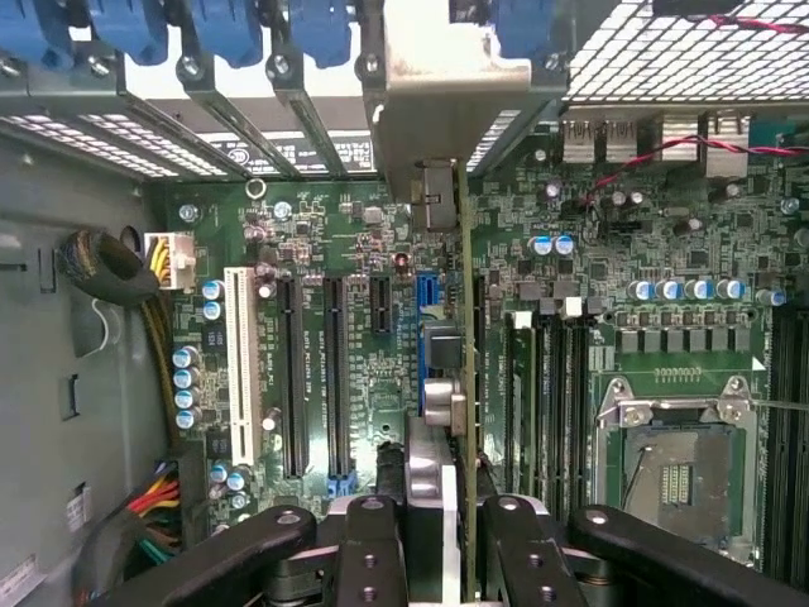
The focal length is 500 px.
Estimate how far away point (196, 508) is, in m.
0.21
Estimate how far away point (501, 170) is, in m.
0.22
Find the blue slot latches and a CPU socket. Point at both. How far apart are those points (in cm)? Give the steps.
Blue slot latches: pixel (229, 25), depth ≈ 9.8 cm
CPU socket: pixel (676, 462), depth ≈ 22.9 cm
Gap across the image ≈ 20.6 cm
Depth gap = 22.9 - 9.8 = 13.1 cm
Straight-line distance = √(gap across the image² + depth gap²) = √(20.6² + 13.1²) = 24.4 cm
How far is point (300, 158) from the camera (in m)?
0.18
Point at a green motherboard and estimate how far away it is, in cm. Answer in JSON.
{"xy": [379, 228], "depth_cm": 22.2}
